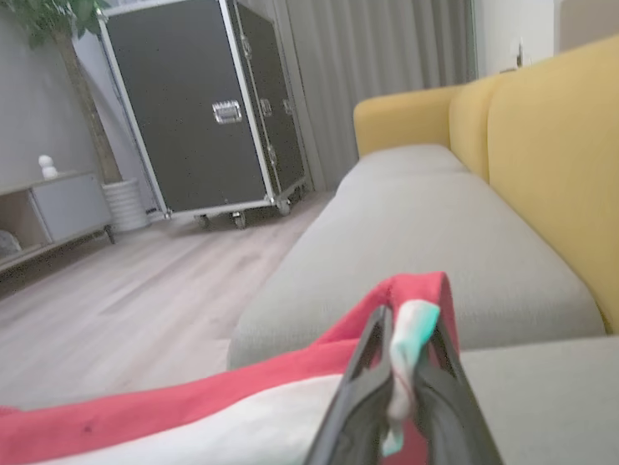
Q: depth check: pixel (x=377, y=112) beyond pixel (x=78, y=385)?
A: Yes
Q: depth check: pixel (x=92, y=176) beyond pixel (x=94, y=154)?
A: No
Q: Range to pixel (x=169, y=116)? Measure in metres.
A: 2.65
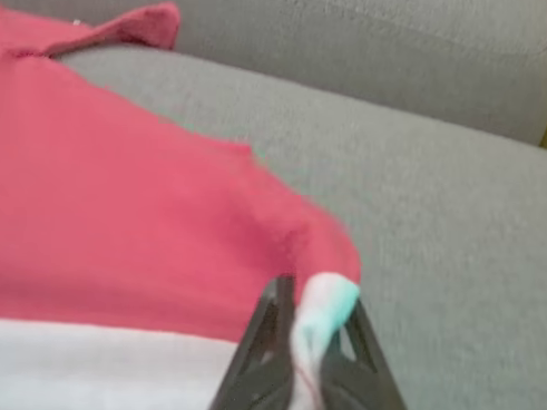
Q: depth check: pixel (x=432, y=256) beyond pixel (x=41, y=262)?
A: Yes
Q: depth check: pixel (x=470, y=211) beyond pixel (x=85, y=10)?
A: No
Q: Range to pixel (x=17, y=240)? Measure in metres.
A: 0.15
